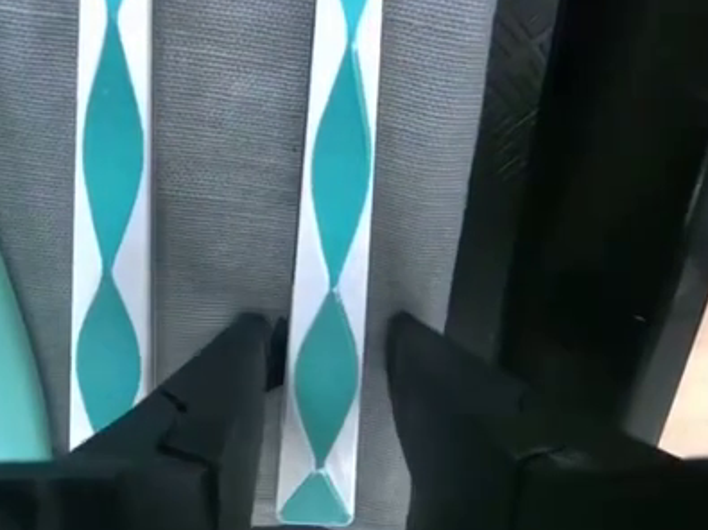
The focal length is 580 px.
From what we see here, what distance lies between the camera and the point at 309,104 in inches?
3.34

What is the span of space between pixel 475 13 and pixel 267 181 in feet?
0.13

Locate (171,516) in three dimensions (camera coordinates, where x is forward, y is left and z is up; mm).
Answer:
(48, 15, -21)

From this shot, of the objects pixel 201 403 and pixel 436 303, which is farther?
pixel 436 303

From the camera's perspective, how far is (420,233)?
99 millimetres

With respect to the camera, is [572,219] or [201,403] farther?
[572,219]

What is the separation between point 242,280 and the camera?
9.8 centimetres

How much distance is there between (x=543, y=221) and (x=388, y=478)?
0.192ft

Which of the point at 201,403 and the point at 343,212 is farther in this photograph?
the point at 343,212

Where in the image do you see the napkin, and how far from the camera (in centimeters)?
(207, 140), 8.6 centimeters

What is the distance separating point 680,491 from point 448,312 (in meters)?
0.07

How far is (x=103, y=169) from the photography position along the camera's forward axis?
0.265ft

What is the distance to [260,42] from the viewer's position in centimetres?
8.2

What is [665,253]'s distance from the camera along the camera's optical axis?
0.09m

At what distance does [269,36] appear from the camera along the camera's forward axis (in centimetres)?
8.2

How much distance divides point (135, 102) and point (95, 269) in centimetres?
2.7

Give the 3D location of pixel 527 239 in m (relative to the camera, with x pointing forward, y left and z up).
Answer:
(0.105, -0.030, 0.005)

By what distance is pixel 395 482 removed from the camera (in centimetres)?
12.0
